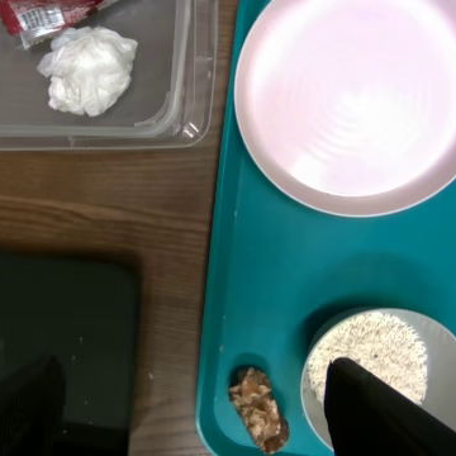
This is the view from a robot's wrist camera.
To grasp the white tissue near column 86, row 63, what opening width is needed? Give it in centimetres. 7.2cm.
Camera-to-white tissue near column 86, row 63 range? Give it in centimetres. 30.0cm.
The white plate near column 367, row 80 from the white tissue near column 86, row 63, distance? Give it in centimetres. 21.3cm.
